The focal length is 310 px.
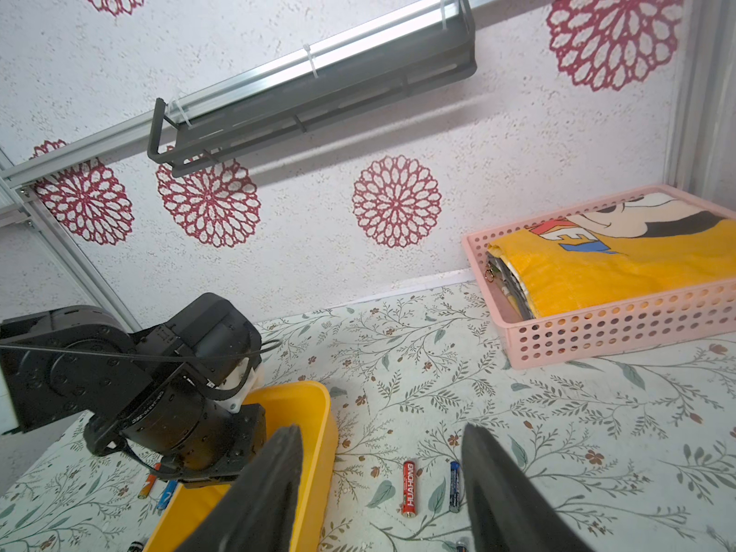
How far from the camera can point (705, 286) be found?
1.035 ft

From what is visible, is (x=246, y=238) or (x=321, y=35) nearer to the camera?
(x=321, y=35)

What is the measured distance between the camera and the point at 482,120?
1.639ft

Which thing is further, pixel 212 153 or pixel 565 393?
pixel 212 153

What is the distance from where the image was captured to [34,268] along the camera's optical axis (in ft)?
2.225

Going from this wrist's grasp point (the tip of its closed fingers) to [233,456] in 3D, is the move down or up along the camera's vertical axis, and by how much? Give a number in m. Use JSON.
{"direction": "down", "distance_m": 0.122}

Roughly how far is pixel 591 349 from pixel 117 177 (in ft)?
2.836

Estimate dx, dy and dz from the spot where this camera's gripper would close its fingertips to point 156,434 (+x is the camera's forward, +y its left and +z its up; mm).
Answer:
(173, 182, -75)

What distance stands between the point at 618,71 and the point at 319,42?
44.5cm

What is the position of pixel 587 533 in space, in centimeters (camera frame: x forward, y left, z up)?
(25.9, -18.8, -20.5)

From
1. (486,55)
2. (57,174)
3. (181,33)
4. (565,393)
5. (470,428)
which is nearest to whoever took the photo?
(470,428)

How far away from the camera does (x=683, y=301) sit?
330 millimetres

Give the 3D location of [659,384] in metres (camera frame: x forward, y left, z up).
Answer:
(0.331, -0.324, -0.112)

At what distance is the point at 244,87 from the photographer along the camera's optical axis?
0.488 meters

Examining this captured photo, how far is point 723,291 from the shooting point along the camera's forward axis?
1.048ft

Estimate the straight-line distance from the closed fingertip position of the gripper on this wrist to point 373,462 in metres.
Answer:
0.319

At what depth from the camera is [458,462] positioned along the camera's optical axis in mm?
339

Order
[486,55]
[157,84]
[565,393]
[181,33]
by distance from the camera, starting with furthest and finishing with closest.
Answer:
[157,84] → [181,33] → [486,55] → [565,393]

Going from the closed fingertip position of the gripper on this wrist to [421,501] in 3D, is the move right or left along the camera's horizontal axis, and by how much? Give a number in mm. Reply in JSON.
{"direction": "right", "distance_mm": 51}

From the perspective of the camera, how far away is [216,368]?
0.293 metres

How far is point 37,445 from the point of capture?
0.631 metres

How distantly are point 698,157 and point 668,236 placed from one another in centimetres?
14.9

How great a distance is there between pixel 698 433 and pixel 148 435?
501 millimetres

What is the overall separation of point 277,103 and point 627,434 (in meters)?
0.566

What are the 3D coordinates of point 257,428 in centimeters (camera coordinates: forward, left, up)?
(34.9, 12.1, -15.7)

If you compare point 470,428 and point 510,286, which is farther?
point 510,286

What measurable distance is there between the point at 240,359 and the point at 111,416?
0.100 meters
